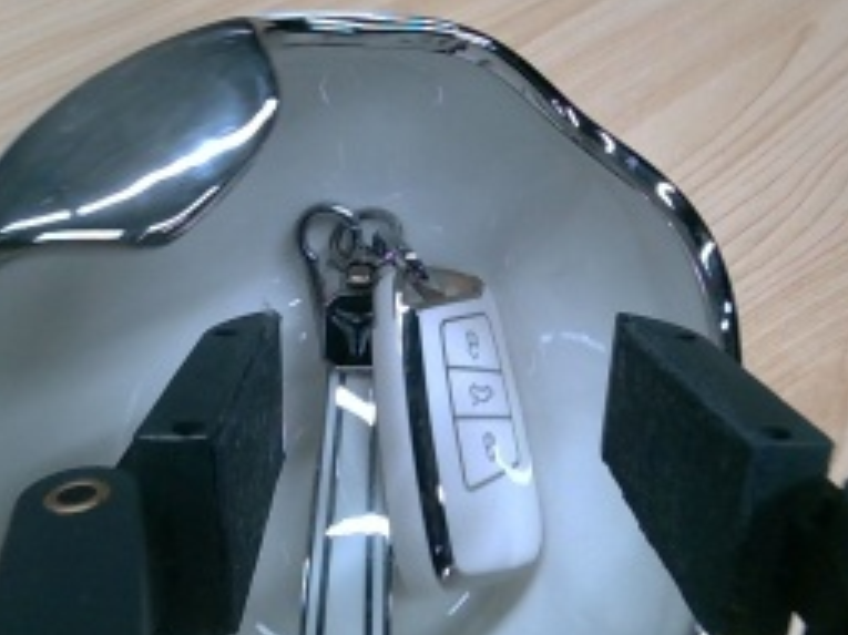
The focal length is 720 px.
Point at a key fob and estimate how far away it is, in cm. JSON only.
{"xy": [450, 437], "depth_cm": 13.7}
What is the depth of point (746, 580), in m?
0.073
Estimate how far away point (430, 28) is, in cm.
11.7
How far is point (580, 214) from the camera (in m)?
0.134
